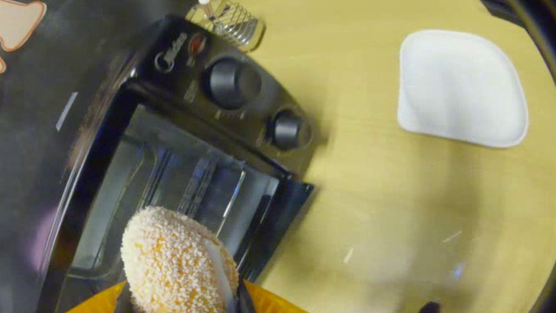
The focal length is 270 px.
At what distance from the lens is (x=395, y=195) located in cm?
22.5

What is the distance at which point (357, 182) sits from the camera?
0.820 ft

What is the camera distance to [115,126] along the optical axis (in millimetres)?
114

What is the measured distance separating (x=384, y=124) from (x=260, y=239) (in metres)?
0.17

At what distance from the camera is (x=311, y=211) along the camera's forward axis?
26.0 cm

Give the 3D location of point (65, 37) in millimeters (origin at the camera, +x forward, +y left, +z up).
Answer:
(409, 433, 333)

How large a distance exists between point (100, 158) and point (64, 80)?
531mm

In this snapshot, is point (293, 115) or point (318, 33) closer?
point (293, 115)

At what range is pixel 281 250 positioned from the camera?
0.26 metres

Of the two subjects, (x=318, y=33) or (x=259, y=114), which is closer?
(x=259, y=114)

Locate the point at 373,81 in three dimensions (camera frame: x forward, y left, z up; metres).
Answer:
(0.282, -0.113, 0.095)

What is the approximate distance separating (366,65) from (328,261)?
245 millimetres

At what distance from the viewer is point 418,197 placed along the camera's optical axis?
0.699 ft

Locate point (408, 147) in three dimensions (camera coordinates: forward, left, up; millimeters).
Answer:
(236, -127, 13)

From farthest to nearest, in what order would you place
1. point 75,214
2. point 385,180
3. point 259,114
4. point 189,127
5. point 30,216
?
point 30,216 > point 385,180 > point 259,114 > point 189,127 > point 75,214

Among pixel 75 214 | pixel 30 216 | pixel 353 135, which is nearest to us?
pixel 75 214

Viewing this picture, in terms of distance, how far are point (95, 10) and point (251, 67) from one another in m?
0.58

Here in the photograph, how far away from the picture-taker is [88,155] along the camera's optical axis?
104mm

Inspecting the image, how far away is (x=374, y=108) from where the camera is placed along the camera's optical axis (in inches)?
10.67

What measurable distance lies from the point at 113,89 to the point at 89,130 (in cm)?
2.8

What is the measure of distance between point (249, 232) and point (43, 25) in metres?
0.64

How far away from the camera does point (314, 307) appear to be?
0.692ft

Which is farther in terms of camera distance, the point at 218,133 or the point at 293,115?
the point at 293,115
